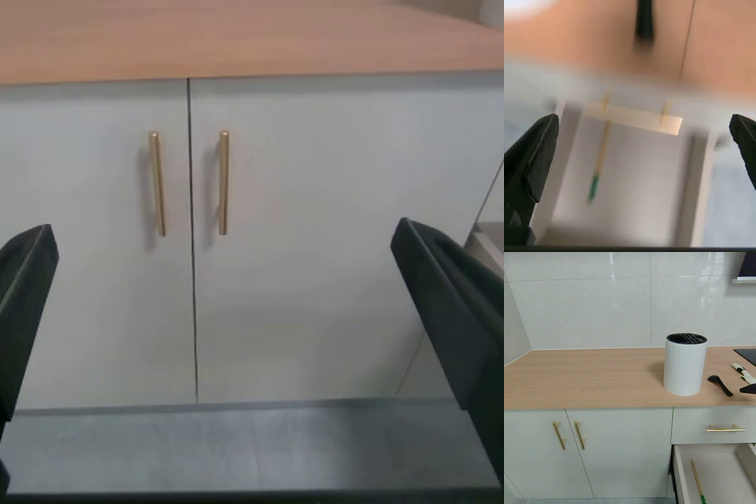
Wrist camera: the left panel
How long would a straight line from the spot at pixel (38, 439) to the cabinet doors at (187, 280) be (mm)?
545 millimeters.

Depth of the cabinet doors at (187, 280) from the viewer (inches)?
25.6 inches.

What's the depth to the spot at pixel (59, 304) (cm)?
64.8 centimeters.

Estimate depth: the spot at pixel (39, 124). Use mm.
469 millimeters.

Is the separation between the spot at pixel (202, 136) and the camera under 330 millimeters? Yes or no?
No.

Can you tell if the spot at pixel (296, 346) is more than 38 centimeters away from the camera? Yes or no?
Yes.

